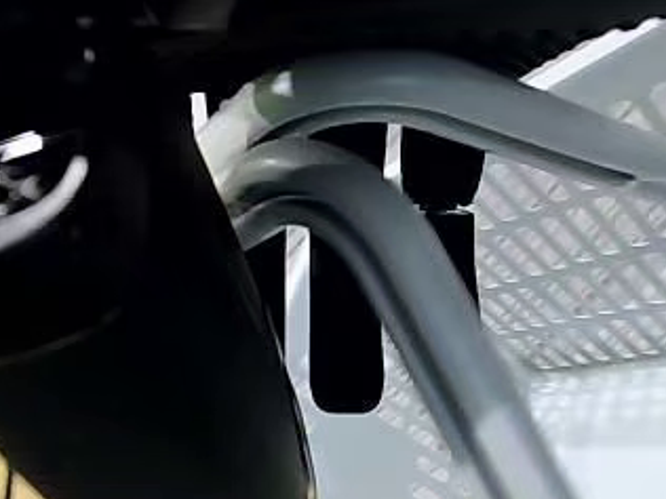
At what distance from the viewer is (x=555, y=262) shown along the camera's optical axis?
0.35 m

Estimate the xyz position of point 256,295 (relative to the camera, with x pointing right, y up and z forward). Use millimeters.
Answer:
(-9, -5, 70)

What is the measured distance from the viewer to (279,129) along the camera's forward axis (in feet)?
0.27

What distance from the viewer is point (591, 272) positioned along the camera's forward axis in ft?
1.13

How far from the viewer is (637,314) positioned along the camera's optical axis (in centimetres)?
34.3

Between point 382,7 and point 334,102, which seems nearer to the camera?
point 382,7

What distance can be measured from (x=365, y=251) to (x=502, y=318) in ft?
1.05

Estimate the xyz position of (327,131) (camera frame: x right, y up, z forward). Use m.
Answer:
(-0.001, 0.017, 0.096)

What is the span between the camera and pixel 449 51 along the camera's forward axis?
0.242ft

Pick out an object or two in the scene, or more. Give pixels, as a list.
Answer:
- grey handles (464, 390)

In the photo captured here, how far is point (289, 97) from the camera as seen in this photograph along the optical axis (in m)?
0.08

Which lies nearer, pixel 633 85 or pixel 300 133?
pixel 300 133

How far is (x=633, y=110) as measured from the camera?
0.909 feet

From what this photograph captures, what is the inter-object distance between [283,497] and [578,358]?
34.0 centimetres

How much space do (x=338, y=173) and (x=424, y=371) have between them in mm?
27

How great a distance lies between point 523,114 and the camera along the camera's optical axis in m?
0.09
